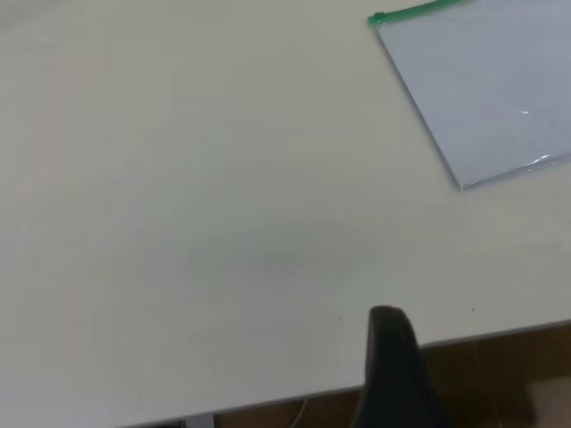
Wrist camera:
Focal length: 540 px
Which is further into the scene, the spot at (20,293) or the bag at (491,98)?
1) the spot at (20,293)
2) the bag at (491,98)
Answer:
2)
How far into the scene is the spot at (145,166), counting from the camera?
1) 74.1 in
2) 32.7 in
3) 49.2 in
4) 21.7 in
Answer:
4)
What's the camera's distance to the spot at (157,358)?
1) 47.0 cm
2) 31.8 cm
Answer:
1)
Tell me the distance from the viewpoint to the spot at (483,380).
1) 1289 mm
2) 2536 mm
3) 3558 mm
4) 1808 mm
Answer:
1)
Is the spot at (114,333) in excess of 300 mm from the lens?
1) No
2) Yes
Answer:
2)
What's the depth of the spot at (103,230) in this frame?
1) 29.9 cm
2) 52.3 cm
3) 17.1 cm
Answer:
2)
